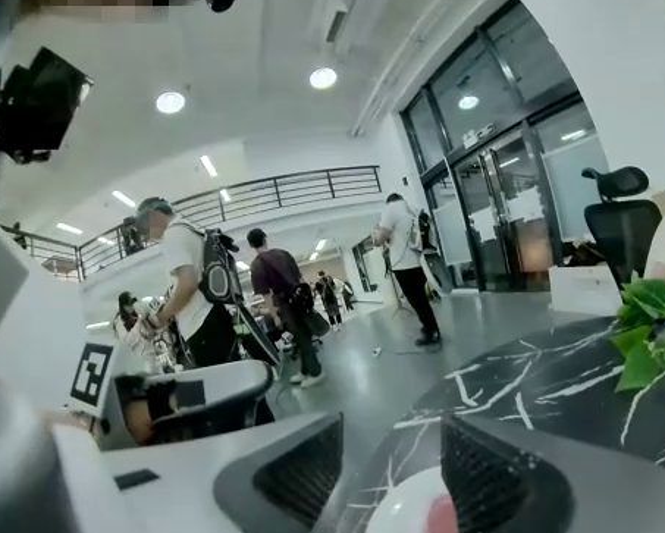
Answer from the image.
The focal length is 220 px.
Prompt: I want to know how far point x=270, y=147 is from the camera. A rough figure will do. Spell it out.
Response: Seventeen feet.

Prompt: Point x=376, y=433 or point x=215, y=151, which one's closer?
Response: Point x=376, y=433.

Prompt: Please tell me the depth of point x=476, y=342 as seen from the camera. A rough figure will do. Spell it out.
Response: Six feet.

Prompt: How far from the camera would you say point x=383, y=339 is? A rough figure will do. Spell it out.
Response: Nine feet.

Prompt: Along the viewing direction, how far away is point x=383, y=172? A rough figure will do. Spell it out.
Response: Eighteen feet.

